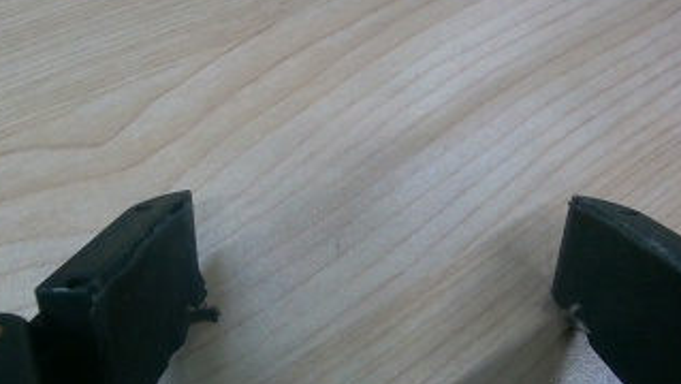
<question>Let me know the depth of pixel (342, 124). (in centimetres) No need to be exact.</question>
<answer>I'd estimate 13 cm.</answer>
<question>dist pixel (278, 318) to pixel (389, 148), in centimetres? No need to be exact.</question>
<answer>Roughly 5 cm.</answer>
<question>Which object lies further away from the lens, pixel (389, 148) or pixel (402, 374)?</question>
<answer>pixel (389, 148)</answer>
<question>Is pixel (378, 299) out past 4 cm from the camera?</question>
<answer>Yes.</answer>
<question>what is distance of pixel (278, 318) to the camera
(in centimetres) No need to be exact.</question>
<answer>Depth: 10 cm.</answer>
